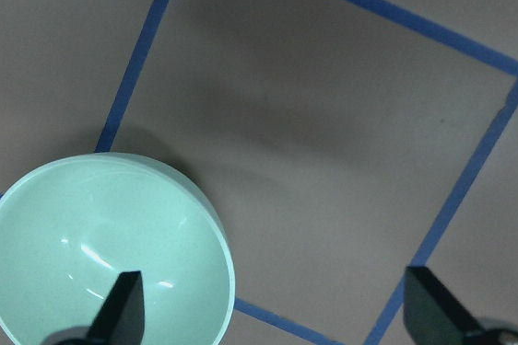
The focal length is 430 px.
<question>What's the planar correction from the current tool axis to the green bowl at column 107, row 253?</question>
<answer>Left 105 mm / down 48 mm</answer>
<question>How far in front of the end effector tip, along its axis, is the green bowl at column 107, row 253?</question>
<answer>Approx. 135 mm</answer>
